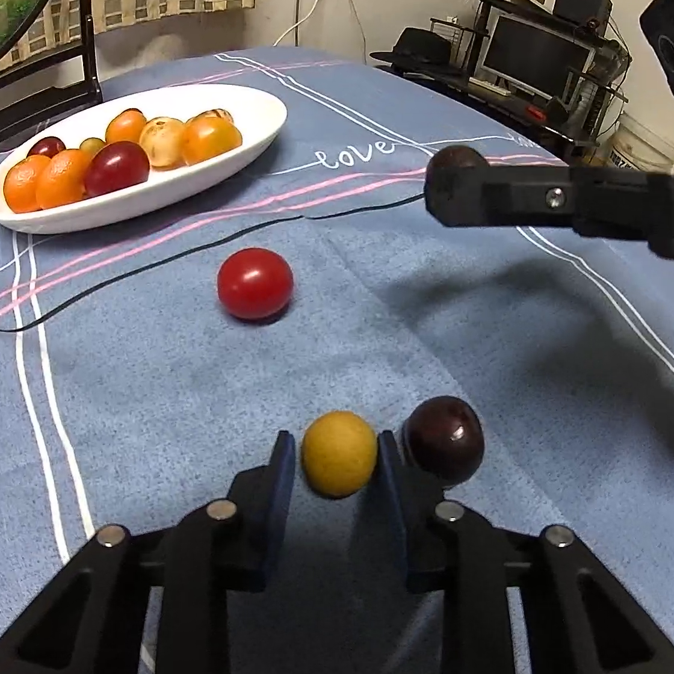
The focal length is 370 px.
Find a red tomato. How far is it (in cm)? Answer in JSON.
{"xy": [254, 280], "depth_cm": 14.5}
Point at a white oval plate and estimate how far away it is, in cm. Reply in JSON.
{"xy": [258, 112], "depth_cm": 26.8}
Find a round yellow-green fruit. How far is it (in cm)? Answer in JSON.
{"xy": [338, 449], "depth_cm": 11.0}
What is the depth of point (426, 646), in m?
0.087
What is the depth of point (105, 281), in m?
0.160
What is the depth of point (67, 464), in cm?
10.9
